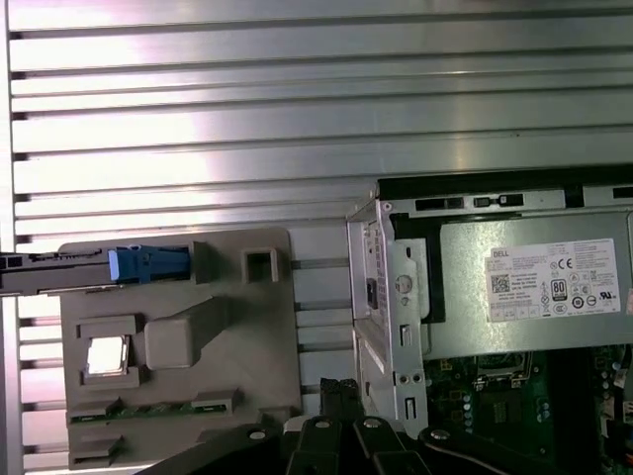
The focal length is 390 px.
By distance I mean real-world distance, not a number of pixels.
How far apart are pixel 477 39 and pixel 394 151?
0.143 m

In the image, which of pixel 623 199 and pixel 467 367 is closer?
pixel 623 199

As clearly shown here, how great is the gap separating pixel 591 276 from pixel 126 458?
403mm

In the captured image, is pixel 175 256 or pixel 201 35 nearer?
pixel 175 256

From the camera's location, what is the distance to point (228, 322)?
1.201 ft

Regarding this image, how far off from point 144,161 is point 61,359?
20.4cm

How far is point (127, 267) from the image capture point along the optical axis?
0.216 metres

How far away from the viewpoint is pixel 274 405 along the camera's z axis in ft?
1.195

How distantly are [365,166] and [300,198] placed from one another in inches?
2.78

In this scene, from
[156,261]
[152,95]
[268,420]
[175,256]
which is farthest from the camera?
[152,95]

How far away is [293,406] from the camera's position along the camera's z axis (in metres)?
0.365

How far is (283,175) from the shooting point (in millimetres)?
378

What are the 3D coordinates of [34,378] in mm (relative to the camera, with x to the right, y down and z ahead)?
(-267, 129, 366)

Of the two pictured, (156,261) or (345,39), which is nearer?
(156,261)

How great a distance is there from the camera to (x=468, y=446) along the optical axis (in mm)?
102

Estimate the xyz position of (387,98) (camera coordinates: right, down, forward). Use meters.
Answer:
(0.069, -0.141, 0.383)

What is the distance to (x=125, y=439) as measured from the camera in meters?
0.357

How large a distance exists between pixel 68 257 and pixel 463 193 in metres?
0.223

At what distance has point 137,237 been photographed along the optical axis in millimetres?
369

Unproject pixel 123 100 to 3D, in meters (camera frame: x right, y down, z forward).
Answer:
(-0.188, -0.137, 0.377)

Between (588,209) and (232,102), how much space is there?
308 mm

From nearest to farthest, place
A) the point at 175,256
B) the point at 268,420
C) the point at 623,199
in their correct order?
1. the point at 623,199
2. the point at 175,256
3. the point at 268,420

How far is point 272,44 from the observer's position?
38.1 cm
